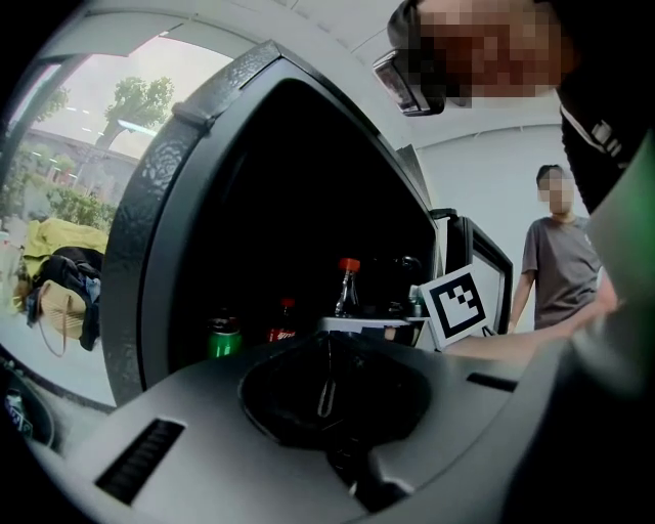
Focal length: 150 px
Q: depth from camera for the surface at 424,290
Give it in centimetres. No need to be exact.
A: The surface at 424,290 appears at a camera distance of 14 centimetres.
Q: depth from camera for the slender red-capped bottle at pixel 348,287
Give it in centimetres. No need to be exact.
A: The slender red-capped bottle at pixel 348,287 appears at a camera distance of 21 centimetres.
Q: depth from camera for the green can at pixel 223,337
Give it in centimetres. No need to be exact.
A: The green can at pixel 223,337 appears at a camera distance of 16 centimetres.
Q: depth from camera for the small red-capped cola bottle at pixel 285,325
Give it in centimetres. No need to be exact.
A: The small red-capped cola bottle at pixel 285,325 appears at a camera distance of 29 centimetres.
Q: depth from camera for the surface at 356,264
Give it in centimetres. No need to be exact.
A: The surface at 356,264 appears at a camera distance of 22 centimetres.
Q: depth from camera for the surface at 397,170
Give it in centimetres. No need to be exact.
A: The surface at 397,170 appears at a camera distance of 16 centimetres.
